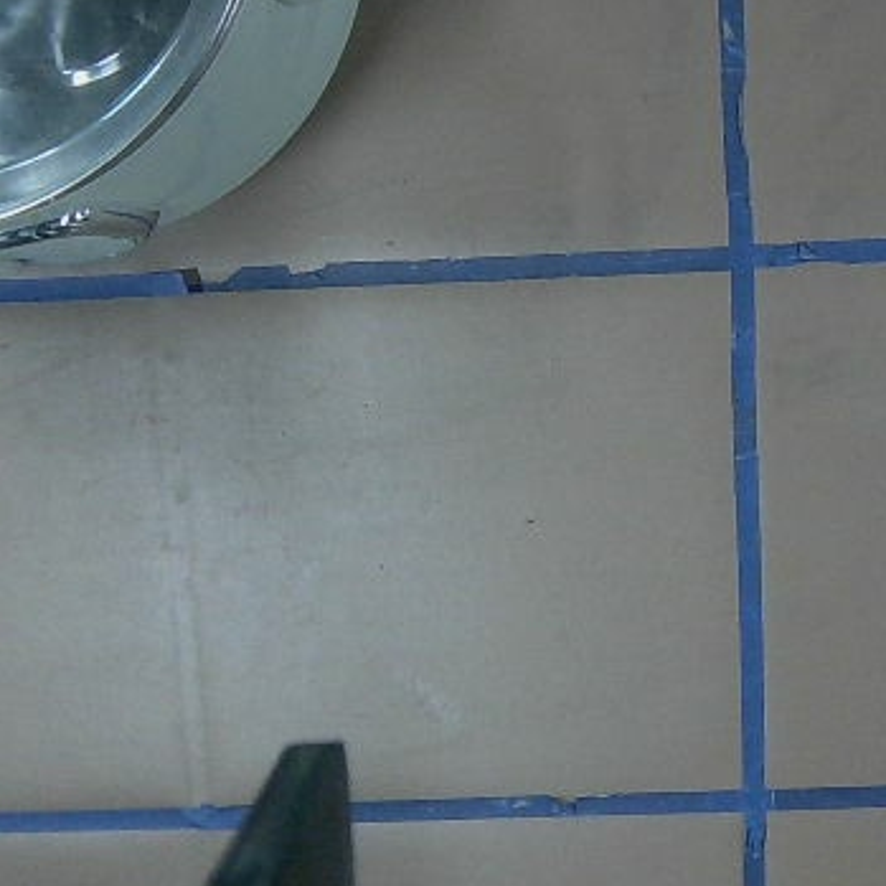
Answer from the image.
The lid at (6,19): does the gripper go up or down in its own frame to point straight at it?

It's up.

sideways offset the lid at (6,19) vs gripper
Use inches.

Looks like 8.8 inches left.

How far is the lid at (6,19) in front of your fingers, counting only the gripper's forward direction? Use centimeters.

26.2 centimeters or so.

